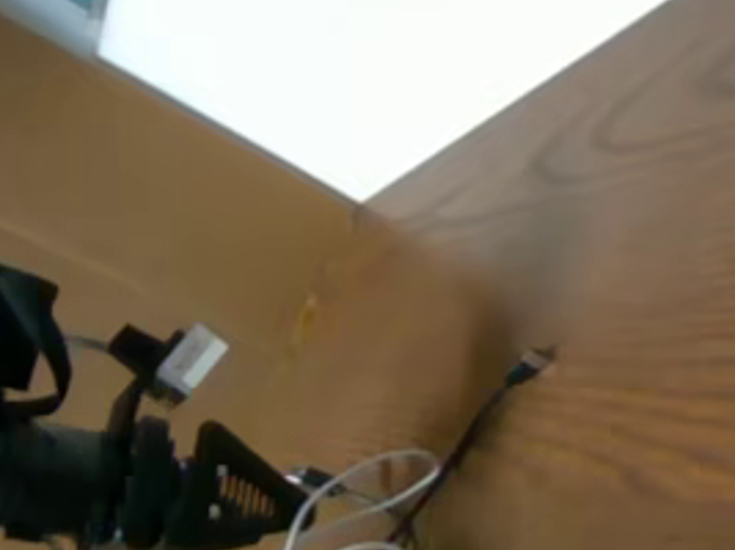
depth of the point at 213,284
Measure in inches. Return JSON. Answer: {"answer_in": 43.8}
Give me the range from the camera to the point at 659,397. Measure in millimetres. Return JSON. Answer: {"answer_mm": 391}
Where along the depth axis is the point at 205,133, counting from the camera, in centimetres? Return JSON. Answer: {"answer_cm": 114.0}
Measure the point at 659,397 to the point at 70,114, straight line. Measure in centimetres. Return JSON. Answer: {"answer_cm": 87.2}
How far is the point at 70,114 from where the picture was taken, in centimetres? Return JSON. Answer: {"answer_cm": 109.4}
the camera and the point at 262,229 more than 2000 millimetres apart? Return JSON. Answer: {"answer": false}
